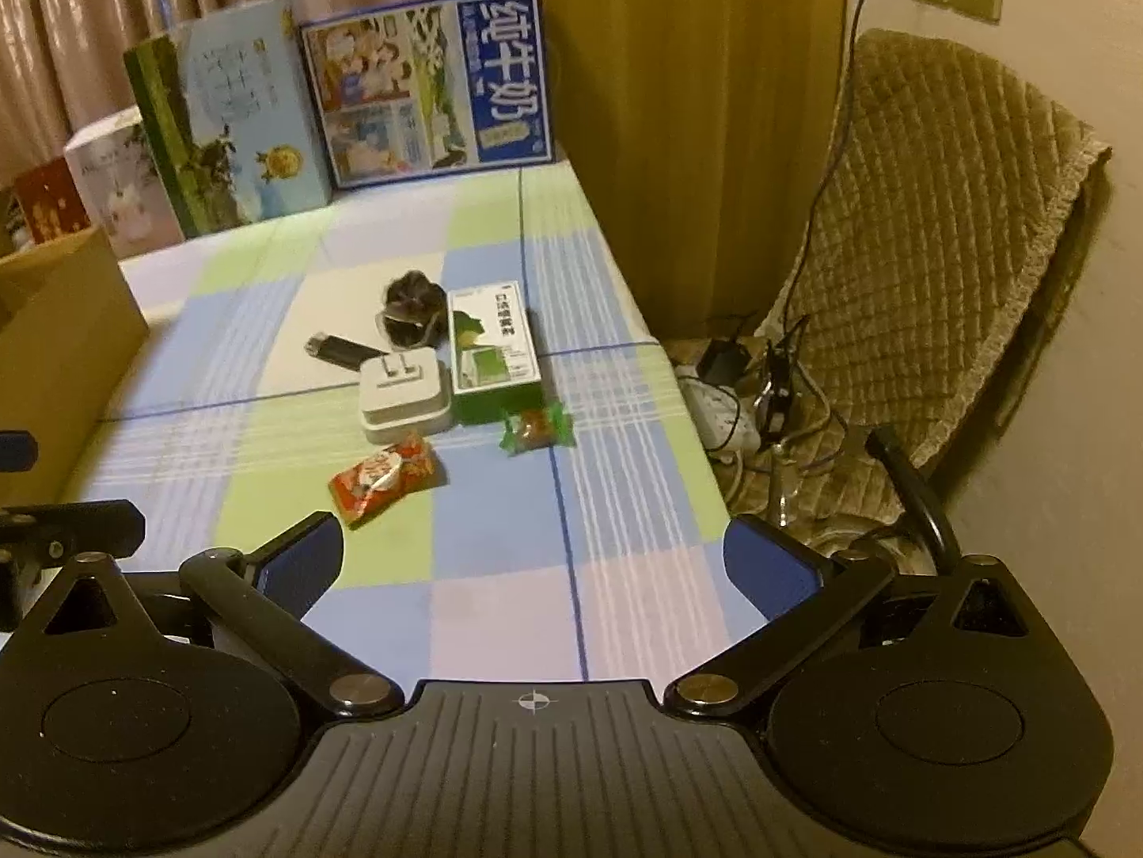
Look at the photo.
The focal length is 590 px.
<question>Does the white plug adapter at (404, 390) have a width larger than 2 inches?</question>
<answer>yes</answer>
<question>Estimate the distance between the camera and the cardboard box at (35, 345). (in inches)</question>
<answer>13.6 inches</answer>
